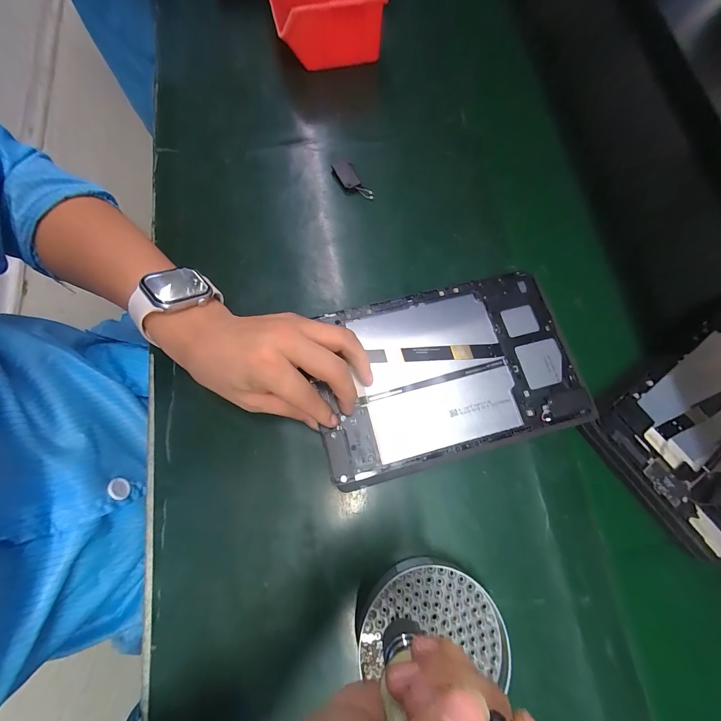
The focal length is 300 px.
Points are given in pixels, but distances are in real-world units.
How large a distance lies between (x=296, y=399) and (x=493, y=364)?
18.2 centimetres

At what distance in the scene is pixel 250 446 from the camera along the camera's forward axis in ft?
0.93

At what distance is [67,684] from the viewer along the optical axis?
0.77 m

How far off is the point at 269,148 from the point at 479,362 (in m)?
0.35

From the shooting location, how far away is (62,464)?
248mm

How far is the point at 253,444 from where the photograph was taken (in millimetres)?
283

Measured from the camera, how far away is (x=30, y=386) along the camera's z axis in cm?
26.1

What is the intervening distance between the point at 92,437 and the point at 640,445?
498 millimetres

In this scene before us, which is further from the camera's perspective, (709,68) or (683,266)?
(683,266)

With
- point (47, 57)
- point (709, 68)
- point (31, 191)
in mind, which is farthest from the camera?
point (47, 57)

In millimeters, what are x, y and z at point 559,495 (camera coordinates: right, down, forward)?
(187, 127, 284)

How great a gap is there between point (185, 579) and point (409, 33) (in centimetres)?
66.8

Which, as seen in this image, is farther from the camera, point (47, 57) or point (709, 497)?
point (47, 57)

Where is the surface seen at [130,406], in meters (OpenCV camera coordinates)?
(-0.235, 0.047, 0.309)

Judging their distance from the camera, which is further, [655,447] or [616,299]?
[616,299]

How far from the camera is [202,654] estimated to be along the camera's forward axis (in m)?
0.24

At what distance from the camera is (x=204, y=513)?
10.42 inches

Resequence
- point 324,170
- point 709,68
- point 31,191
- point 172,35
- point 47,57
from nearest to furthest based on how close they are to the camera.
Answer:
point 31,191
point 324,170
point 172,35
point 709,68
point 47,57

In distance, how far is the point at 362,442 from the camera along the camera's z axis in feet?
0.85

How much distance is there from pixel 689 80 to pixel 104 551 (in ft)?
4.76

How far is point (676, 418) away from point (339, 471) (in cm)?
31.8

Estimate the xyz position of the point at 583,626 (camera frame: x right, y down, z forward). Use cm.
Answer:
(18.8, 22.5, 25.5)

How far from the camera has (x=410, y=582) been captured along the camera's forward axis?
249 mm
